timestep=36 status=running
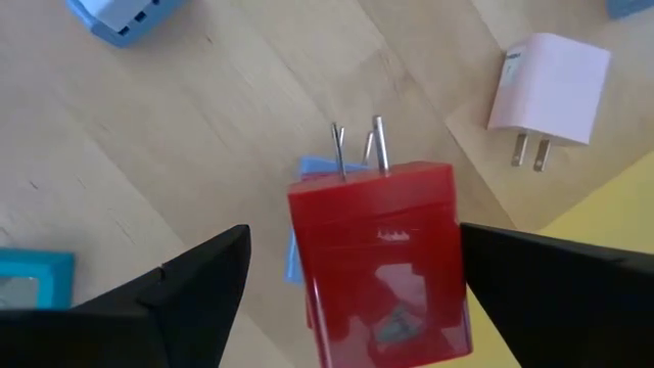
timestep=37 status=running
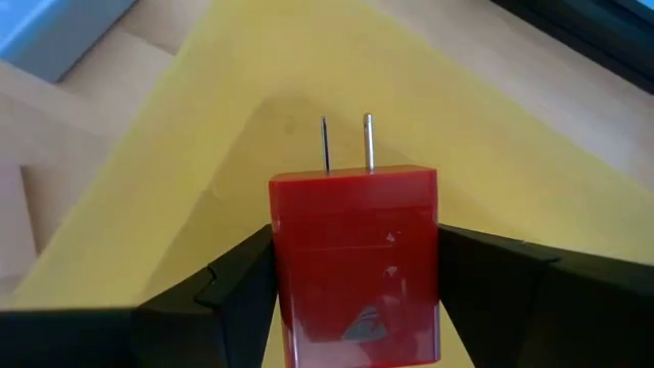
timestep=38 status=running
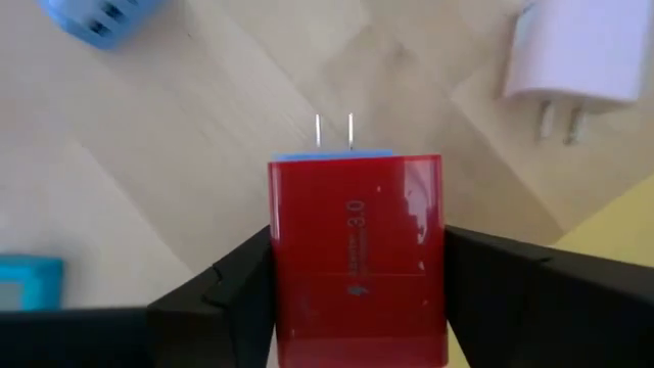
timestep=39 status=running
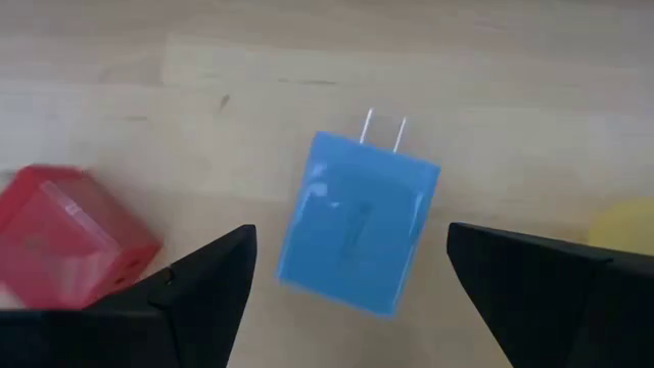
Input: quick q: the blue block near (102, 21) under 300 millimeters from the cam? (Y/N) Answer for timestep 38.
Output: Y.
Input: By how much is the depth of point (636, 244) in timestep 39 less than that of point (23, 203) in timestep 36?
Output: 31 millimeters.
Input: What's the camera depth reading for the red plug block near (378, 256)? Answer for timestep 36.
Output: Approximately 89 millimeters.
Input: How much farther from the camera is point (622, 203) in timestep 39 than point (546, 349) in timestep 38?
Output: 72 millimeters.
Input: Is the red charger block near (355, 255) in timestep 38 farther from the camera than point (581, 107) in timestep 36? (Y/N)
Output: N.
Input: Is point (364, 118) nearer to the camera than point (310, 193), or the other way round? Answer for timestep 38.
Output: Point (310, 193).
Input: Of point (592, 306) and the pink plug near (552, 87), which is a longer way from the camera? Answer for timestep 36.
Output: The pink plug near (552, 87).
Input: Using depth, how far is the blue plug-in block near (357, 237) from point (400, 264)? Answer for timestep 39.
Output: Approximately 16 millimeters.
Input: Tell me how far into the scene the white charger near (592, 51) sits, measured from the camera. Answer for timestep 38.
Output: Approximately 119 millimeters.
